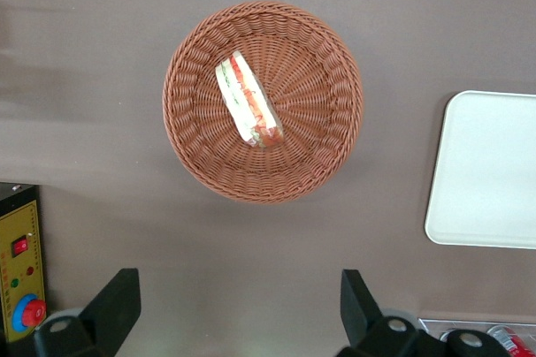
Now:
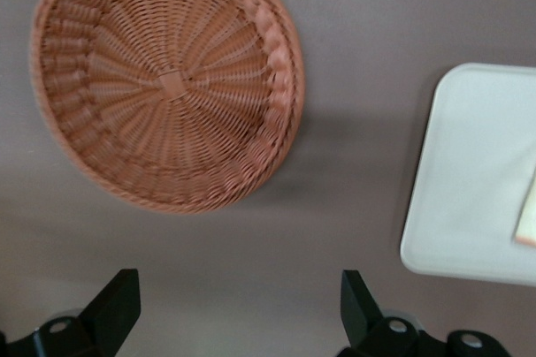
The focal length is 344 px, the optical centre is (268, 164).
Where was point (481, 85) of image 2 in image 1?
[476, 104]
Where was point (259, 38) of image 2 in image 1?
[325, 73]
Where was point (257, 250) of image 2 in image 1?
[316, 235]
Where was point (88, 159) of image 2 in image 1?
[197, 163]
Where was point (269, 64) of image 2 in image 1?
[332, 92]
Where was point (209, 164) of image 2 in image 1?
[284, 167]
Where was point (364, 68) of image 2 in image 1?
[397, 94]
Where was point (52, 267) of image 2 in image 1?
[143, 259]
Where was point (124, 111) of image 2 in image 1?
[220, 128]
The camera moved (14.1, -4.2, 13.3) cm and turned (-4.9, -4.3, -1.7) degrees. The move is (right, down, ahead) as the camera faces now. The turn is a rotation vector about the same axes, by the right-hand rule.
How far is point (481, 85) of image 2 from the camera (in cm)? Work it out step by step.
Same point in image 1: (476, 104)
Lens distortion: small
Corrected for the turn = (476, 104) rotated by (4.9, 4.3, 1.7) degrees = (520, 76)
Shift in x = 520 - 481 = 39 px
Pixels from centre = 520 - 268 = 252 px
Depth = (focal length * move right - pixels from centre * move ahead) / shift = (344 * 14.1 - 252 * 13.3) / 39 = (4850.4 - 3351.6) / 39 = 1498.8 / 39 = 38.4 cm
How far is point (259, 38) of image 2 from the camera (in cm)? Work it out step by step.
Same point in image 1: (325, 73)
Lens distortion: small
Corrected for the turn = (325, 73) rotated by (4.9, 4.3, 1.7) degrees = (357, 41)
Shift in x = 357 - 259 = 98 px
Pixels from centre = 357 - 268 = 89 px
Depth = (focal length * move right - pixels from centre * move ahead) / shift = (344 * 14.1 - 89 * 13.3) / 98 = (4850.4 - 1183.7) / 98 = 3666.7 / 98 = 37.4 cm
